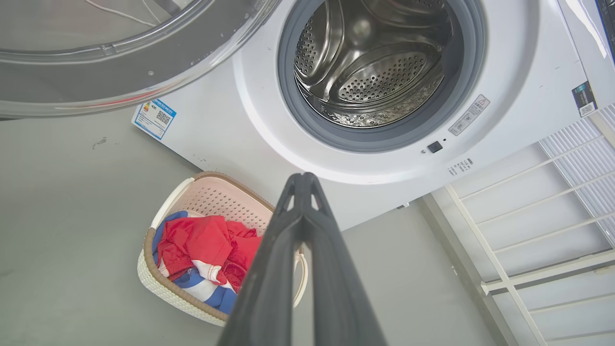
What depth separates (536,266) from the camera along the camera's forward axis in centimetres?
153.9

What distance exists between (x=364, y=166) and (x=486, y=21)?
32.8cm

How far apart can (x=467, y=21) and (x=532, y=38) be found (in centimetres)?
10.1

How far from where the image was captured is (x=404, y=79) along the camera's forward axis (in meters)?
0.788

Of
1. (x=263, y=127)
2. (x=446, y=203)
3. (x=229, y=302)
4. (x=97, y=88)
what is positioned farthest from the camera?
(x=446, y=203)

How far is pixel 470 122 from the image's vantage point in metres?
0.439

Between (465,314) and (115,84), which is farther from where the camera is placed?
(465,314)

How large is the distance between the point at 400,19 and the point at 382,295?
960 millimetres

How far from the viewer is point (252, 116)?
48.7 centimetres

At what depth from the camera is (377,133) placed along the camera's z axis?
51.3 cm

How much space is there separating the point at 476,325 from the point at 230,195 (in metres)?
1.746

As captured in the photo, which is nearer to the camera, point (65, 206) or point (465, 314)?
point (65, 206)

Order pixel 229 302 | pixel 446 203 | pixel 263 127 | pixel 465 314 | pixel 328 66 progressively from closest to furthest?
pixel 229 302
pixel 263 127
pixel 328 66
pixel 465 314
pixel 446 203

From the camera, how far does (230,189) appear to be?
520mm

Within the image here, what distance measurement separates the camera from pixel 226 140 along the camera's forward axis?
1.748ft

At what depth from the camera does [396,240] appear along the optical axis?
1223 millimetres

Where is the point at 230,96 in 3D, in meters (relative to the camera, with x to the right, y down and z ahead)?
(-0.145, -0.137, 0.458)

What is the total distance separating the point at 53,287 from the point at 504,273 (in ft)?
7.656

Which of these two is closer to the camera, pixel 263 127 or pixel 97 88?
pixel 97 88

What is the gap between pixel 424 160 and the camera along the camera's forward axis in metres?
0.507

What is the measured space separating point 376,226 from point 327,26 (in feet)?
2.922

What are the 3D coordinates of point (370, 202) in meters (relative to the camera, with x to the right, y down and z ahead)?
(0.165, 0.091, 0.592)

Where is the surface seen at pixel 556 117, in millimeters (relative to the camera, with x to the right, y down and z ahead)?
(441, -87, 387)
